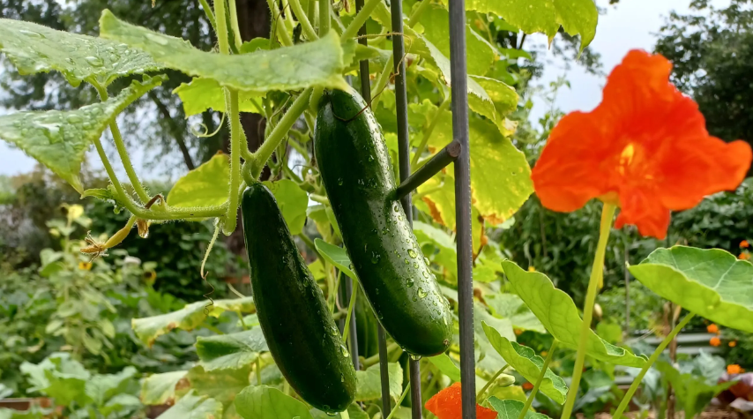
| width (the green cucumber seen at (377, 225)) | 3.9 cm |
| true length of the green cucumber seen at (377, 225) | 16.3 cm |
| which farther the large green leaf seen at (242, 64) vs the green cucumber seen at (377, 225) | the green cucumber |
